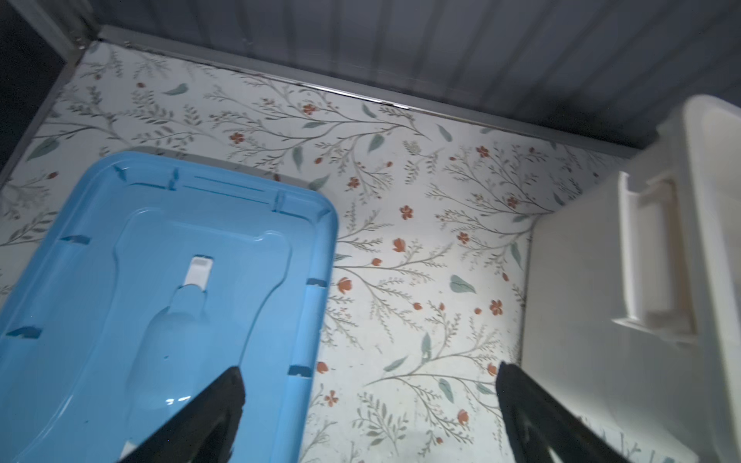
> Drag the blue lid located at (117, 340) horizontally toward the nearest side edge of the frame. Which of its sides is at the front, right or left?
Left.
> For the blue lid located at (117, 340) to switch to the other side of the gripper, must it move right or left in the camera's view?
Right.
